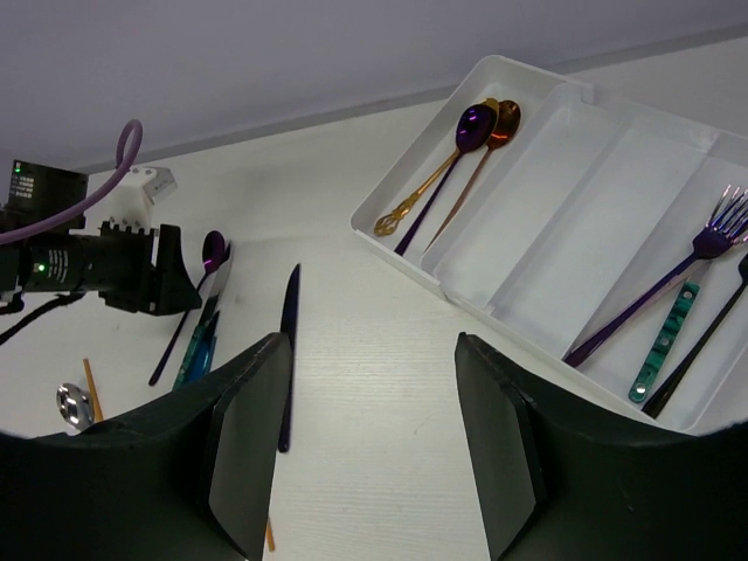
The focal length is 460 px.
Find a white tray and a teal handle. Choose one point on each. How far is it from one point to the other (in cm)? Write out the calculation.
White tray: pixel (582, 210), depth ≈ 46.0 cm
Teal handle: pixel (643, 385), depth ≈ 37.6 cm
Difference across the image ≈ 15.6 cm
Depth difference = 46.0 - 37.6 = 8.4 cm
Total distance = √(difference across the image² + depth difference²) = √(15.6² + 8.4²) = 17.7 cm
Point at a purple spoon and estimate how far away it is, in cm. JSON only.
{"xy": [214, 244], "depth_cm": 58.8}
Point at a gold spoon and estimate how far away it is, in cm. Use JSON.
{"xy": [510, 113], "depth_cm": 51.1}
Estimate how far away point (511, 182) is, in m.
0.501
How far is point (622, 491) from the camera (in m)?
0.051
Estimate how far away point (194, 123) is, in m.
0.699
